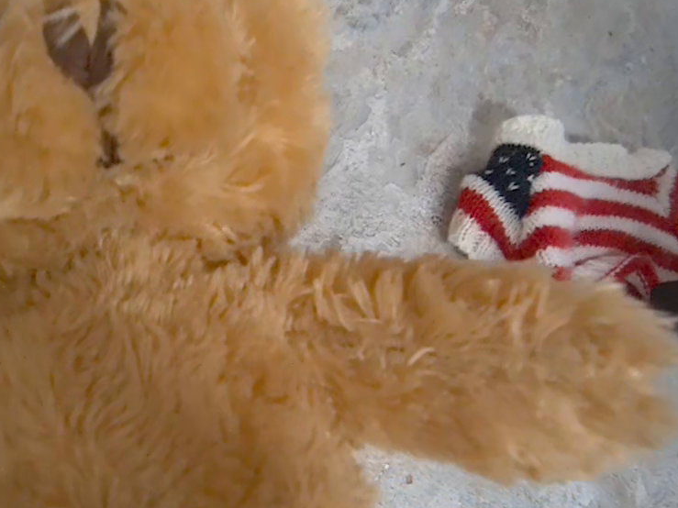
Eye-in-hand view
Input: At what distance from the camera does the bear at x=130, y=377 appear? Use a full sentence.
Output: The bear at x=130, y=377 has a depth from the camera of 11.4 cm.
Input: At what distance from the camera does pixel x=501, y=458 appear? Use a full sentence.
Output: Pixel x=501, y=458 has a depth from the camera of 15.6 cm.
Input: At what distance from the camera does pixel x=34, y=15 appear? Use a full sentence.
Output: Pixel x=34, y=15 has a depth from the camera of 10.7 cm.
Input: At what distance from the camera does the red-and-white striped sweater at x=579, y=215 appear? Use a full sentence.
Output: The red-and-white striped sweater at x=579, y=215 has a depth from the camera of 34.3 cm.
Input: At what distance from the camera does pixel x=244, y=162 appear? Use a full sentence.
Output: Pixel x=244, y=162 has a depth from the camera of 13.7 cm.
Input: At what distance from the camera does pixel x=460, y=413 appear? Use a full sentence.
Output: Pixel x=460, y=413 has a depth from the camera of 15.4 cm.
